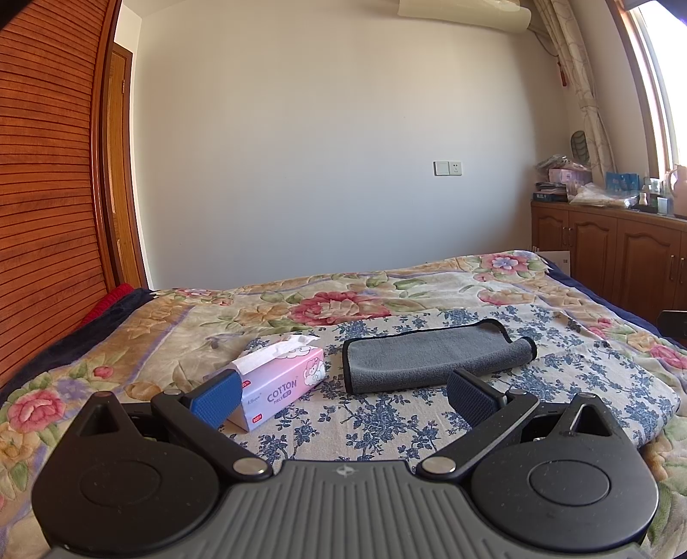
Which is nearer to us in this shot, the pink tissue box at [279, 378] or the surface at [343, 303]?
pink tissue box at [279, 378]
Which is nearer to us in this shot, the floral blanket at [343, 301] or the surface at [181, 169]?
floral blanket at [343, 301]
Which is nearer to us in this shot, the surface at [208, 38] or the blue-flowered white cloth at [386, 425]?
blue-flowered white cloth at [386, 425]
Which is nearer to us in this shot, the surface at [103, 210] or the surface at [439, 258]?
surface at [103, 210]
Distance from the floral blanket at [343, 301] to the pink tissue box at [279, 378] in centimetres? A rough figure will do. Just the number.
52
